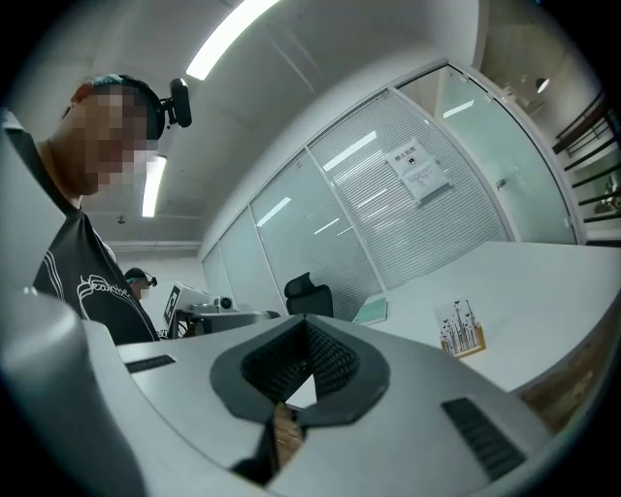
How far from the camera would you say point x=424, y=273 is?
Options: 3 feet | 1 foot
3 feet
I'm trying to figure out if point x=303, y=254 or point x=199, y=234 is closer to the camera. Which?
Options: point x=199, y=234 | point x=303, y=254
point x=303, y=254
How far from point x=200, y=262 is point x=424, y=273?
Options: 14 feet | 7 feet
14 feet
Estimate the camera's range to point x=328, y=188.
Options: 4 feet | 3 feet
4 feet
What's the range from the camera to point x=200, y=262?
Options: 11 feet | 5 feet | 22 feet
11 feet
